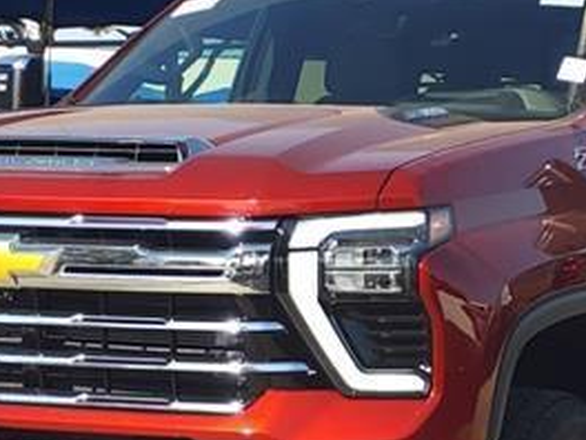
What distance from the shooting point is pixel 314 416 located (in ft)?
12.6

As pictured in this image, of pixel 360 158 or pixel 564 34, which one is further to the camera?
pixel 564 34

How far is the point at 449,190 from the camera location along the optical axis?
401 centimetres

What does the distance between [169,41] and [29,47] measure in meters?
13.1

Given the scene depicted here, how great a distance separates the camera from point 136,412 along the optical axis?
13.1 ft

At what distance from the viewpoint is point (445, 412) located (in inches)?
153

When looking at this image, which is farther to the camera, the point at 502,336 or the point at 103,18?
the point at 103,18

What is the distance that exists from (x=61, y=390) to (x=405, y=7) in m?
1.89

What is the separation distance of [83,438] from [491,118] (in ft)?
4.92

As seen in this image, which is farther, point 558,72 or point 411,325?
point 558,72

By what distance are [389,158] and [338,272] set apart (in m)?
0.34

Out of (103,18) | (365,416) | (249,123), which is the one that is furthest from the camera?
(103,18)

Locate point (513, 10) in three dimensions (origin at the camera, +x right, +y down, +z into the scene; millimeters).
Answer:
(641, -607, 5339)

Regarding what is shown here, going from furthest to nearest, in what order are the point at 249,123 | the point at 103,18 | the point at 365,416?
the point at 103,18
the point at 249,123
the point at 365,416

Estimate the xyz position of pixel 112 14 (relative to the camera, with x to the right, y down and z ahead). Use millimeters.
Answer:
(-2198, -2492, 22535)

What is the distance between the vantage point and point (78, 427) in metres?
4.03

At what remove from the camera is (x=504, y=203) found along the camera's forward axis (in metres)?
4.21

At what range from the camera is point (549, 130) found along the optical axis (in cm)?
463

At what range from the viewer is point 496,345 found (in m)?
4.02

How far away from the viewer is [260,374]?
12.8 ft

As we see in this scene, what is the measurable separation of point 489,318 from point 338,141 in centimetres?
56

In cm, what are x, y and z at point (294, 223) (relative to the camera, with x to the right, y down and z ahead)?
(0, 1, 389)

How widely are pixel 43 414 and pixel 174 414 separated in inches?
13.0
